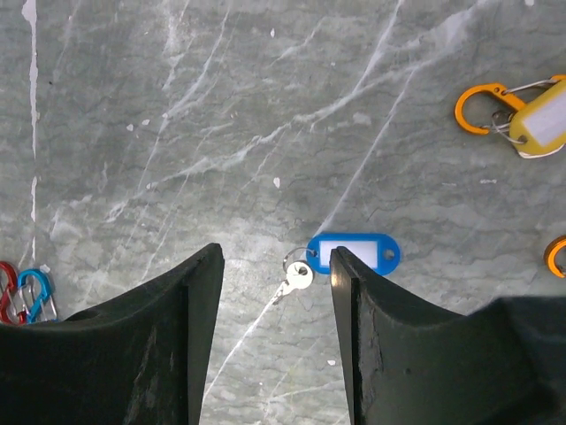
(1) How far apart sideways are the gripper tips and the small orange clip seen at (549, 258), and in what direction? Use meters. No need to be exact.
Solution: right 0.12 m
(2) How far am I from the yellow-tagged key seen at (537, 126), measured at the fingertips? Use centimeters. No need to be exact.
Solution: 12 cm
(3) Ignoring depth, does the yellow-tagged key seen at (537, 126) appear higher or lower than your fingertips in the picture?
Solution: higher
